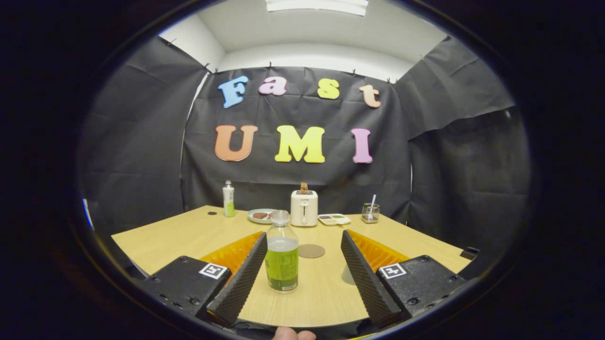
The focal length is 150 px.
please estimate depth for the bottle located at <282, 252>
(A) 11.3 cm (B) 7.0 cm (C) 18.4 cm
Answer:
C
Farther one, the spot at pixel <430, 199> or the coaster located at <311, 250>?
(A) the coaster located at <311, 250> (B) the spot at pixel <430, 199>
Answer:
B
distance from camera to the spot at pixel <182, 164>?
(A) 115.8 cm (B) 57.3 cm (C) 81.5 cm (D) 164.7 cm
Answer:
C
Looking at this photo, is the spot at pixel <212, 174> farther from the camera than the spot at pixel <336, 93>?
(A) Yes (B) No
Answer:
B
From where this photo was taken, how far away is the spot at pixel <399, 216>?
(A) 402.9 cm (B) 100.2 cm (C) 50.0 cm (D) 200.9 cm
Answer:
B
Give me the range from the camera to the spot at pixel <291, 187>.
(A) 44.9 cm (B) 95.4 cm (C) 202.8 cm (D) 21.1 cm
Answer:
B
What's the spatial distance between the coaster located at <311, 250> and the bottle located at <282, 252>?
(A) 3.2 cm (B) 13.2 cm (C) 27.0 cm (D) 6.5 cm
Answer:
C
